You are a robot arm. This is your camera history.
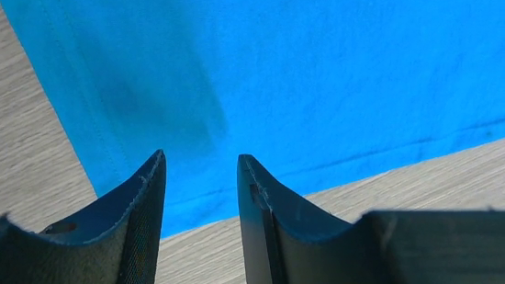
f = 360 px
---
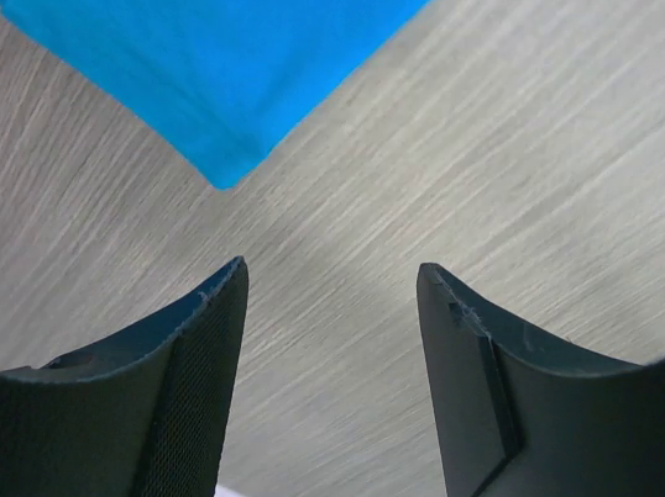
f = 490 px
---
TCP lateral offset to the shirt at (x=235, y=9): 4.0 cm left
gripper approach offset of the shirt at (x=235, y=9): 10.3 cm
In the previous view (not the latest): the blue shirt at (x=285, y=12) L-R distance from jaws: 3.5 cm right
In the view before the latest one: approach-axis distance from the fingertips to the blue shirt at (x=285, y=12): 4.9 cm
